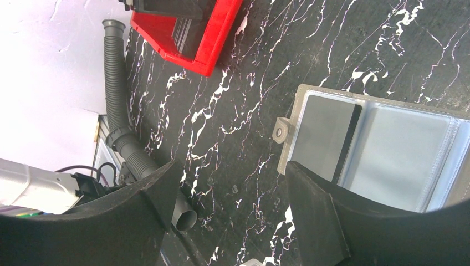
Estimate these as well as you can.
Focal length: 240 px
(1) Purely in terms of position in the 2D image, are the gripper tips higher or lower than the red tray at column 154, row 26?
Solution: Lower.
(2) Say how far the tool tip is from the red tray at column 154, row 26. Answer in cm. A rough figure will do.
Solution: Approximately 34 centimeters.
